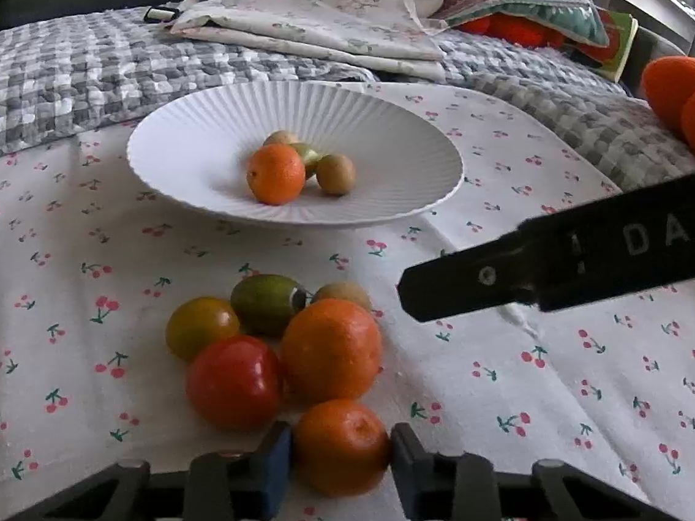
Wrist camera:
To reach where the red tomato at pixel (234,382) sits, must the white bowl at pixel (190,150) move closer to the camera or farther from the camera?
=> closer
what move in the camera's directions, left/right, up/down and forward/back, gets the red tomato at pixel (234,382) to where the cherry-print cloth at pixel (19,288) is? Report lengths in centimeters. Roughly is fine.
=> 14 cm to the left, 4 cm up, 4 cm forward
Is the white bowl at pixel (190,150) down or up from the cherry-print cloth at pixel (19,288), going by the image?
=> up
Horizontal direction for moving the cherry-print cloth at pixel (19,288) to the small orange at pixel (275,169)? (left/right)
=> right
